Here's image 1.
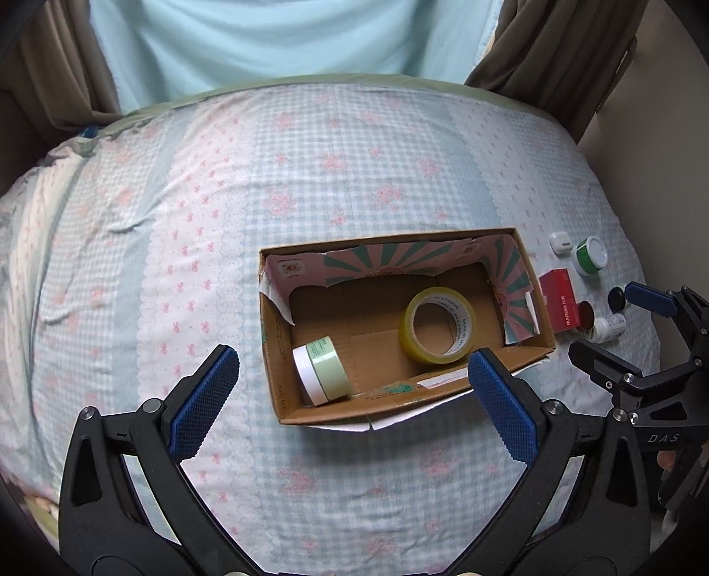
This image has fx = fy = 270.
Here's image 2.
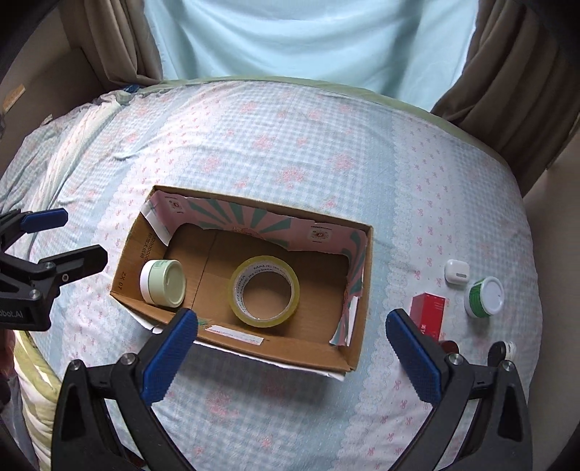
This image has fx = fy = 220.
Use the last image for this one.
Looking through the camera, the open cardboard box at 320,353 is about 23.4 cm away.
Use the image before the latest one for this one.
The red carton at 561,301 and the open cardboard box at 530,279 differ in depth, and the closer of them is the open cardboard box.
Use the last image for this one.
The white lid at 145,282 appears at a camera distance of 25.5 cm.
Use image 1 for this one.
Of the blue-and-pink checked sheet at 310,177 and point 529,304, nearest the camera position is point 529,304.
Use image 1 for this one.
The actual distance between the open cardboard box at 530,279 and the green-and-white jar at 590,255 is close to 23.9 cm.
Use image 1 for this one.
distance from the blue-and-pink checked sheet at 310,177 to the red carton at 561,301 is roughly 45.7 cm
